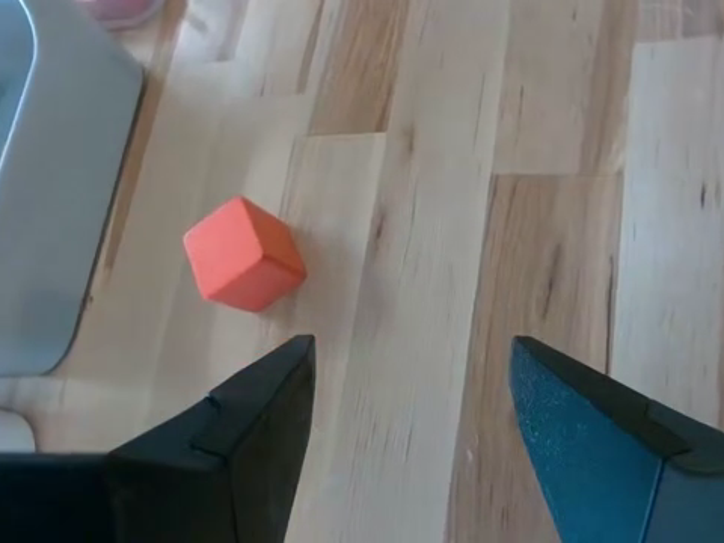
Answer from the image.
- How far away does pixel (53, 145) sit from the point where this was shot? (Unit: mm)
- Roughly 222 millimetres
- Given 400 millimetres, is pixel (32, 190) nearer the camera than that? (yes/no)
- Yes
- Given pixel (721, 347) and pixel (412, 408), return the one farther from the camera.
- Pixel (412, 408)
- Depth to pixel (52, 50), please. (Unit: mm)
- Roughly 218 millimetres
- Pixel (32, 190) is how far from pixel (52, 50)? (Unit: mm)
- Roughly 63 millimetres
